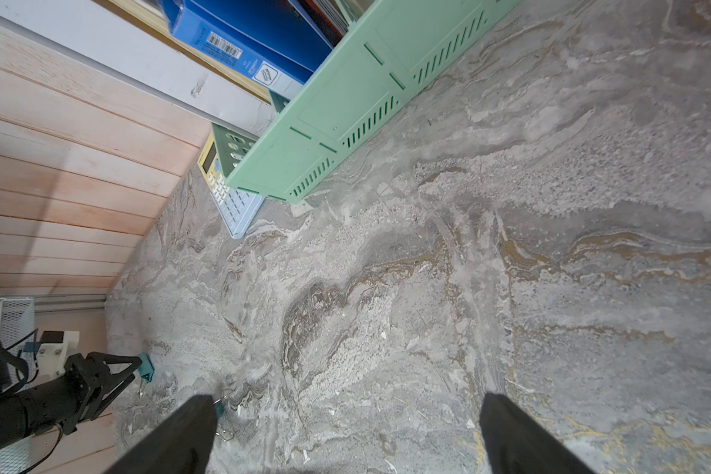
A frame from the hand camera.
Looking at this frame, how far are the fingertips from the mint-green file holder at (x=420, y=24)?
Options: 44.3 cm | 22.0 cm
22.0 cm
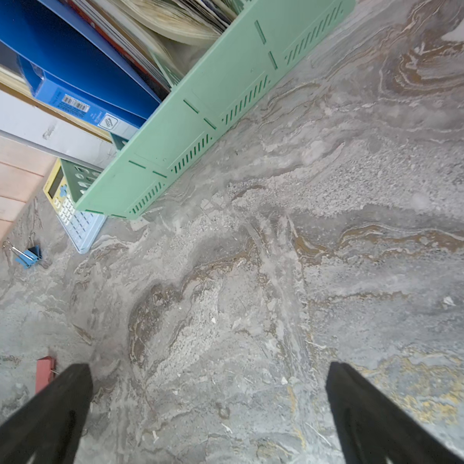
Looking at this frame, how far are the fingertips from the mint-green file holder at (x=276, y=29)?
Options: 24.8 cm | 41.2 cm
24.8 cm
